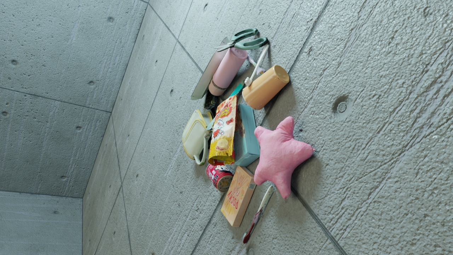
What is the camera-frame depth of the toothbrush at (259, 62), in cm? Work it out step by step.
Edges: (268, 43), (246, 85)
True size parallel to the image plane ≈ 13.7 cm
Apparent size = √((268 − 246)² + (85 − 43)²) = 47 px
Focal length ≈ 320 px
Distance = focal length × true size ÷ apparent size = 320 × 13.7 ÷ 47 = 93.3 cm
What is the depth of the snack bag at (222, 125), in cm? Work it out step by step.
Edges: (231, 96), (228, 164)
True size parallel to the image plane ≈ 20.2 cm
Apparent size = √((231 − 228)² + (164 − 96)²) = 68 px
Distance = focal length × true size ÷ apparent size = 320 × 20.2 ÷ 68 = 95.1 cm
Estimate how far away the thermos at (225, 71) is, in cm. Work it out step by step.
Edges: (240, 49), (212, 94)
True size parallel to the image plane ≈ 18.1 cm
Apparent size = √((240 − 212)² + (94 − 49)²) = 53 px
Distance = focal length × true size ÷ apparent size = 320 × 18.1 ÷ 53 = 109.3 cm
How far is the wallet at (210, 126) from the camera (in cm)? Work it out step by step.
Edges: (214, 107), (208, 143)
True size parallel to the image plane ≈ 13.6 cm
Apparent size = √((214 − 208)² + (143 − 107)²) = 36 px
Distance = focal length × true size ÷ apparent size = 320 × 13.6 ÷ 36 = 120.9 cm
